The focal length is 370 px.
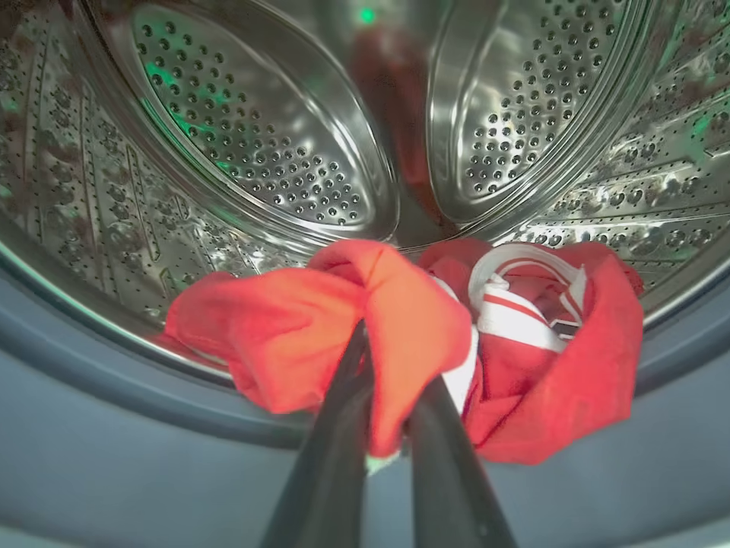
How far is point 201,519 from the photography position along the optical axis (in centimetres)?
13.3

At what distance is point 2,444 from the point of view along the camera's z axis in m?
0.121

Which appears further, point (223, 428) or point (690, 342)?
point (223, 428)

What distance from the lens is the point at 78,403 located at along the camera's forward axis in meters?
0.146

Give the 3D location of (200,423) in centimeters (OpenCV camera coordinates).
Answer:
(-7.2, 6.6, 16.3)

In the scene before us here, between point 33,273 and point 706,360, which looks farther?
point 33,273

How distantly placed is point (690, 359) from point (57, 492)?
216 mm

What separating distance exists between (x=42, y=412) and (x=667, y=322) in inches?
9.00

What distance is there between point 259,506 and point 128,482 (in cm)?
4.8

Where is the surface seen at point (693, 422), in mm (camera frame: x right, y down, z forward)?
(102, 46, 103)

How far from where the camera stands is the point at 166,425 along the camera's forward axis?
15.7cm

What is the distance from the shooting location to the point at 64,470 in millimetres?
127

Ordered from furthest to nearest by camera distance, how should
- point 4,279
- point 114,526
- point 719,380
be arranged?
point 4,279, point 114,526, point 719,380

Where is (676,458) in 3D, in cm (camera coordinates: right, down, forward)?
(9.7, 5.7, 10.3)

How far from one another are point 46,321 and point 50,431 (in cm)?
5.3

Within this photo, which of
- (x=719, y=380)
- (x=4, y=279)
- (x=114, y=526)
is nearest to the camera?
(x=719, y=380)

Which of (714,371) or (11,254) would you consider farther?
(11,254)

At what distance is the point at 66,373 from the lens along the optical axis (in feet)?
0.500

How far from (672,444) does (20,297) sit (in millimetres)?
257

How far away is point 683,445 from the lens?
103mm

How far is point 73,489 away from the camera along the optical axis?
0.125 meters

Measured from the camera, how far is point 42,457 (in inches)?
4.98

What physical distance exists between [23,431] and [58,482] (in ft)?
0.073
